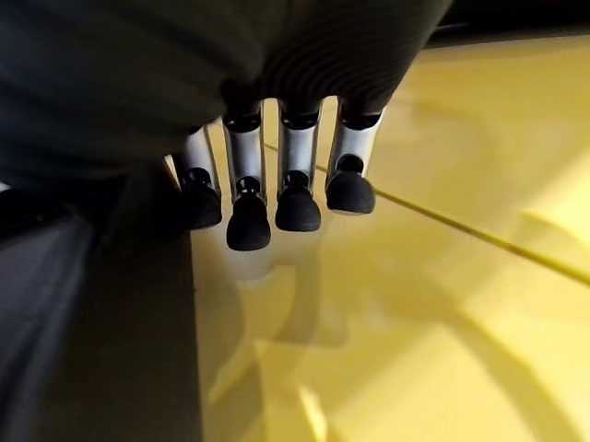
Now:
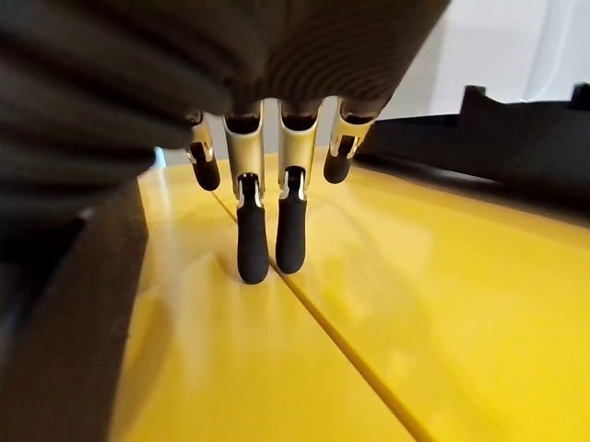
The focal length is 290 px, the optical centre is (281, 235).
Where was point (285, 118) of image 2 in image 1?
on the gripper
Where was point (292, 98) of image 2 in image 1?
on the gripper
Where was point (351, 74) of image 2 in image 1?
on the gripper
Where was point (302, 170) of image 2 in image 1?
on the gripper
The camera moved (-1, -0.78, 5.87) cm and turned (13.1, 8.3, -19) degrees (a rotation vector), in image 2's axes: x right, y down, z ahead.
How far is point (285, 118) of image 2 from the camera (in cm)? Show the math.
Same point in image 1: it moves with the camera, so can't triangulate
Depth by eye: about 9.8 cm
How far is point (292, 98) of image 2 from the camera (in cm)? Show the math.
Same point in image 1: it moves with the camera, so can't triangulate
Depth by eye: about 7.3 cm
